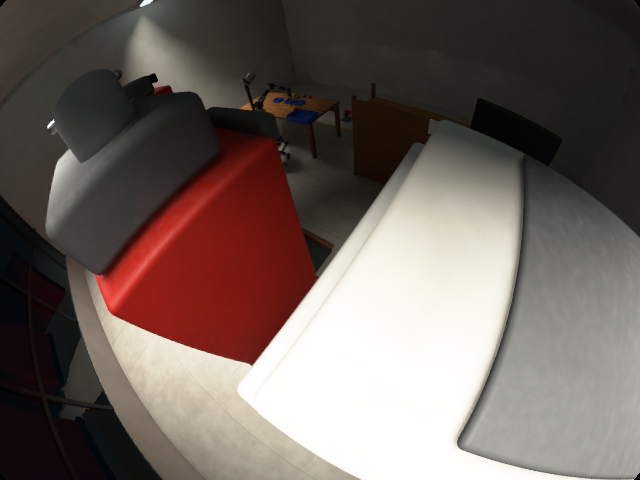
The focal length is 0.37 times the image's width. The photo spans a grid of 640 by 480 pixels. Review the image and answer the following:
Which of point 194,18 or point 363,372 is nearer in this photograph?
point 363,372

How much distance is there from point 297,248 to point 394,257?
1250 millimetres

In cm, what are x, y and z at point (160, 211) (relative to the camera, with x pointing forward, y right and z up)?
(88.7, -70.6, 12.6)

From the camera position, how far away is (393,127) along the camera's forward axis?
2.47 metres

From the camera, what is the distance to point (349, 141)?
406.2cm

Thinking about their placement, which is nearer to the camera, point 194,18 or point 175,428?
point 175,428

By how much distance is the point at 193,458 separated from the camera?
5.074 feet

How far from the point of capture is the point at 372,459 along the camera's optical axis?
0.980ft

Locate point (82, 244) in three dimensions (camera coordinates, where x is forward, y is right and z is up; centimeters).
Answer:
(57.5, -88.9, -1.7)

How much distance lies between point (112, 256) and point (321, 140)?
4.05 m

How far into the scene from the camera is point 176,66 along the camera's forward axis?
3.32 metres

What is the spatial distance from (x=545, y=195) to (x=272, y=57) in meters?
6.99

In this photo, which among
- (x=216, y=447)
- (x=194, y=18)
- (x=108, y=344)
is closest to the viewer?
(x=216, y=447)

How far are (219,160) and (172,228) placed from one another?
0.40 metres

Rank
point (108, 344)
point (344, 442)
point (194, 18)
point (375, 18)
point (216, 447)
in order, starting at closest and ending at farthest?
point (344, 442) → point (216, 447) → point (108, 344) → point (194, 18) → point (375, 18)

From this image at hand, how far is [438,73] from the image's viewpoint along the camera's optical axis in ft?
12.88

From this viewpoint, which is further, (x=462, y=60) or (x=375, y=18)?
(x=375, y=18)

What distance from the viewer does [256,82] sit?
5209mm

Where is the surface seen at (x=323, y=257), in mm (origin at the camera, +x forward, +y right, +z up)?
(2742, 40, -202)

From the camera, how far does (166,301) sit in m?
0.89

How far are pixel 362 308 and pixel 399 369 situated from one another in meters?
0.15

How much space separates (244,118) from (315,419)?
1241mm

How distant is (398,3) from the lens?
3.03 metres
